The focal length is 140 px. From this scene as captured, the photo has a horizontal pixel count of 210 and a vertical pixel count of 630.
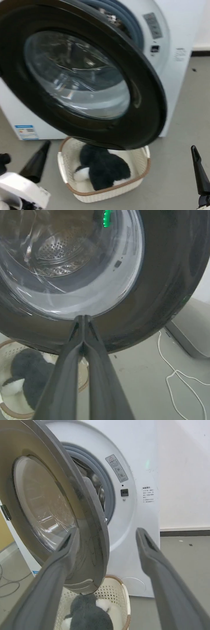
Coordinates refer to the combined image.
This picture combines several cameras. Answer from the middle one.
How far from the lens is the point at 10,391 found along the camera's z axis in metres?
0.415

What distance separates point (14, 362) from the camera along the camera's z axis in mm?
462

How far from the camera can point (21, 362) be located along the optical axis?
18.11 inches

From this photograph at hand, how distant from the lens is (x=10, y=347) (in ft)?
1.364

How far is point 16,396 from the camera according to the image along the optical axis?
41.9 cm

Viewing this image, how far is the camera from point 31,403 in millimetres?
406

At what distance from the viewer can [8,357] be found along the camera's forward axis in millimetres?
433

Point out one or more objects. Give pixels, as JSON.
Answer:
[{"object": "perforated steel drum", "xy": [58, 253]}, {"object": "door", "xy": [76, 268]}, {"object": "white cable", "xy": [176, 371]}]
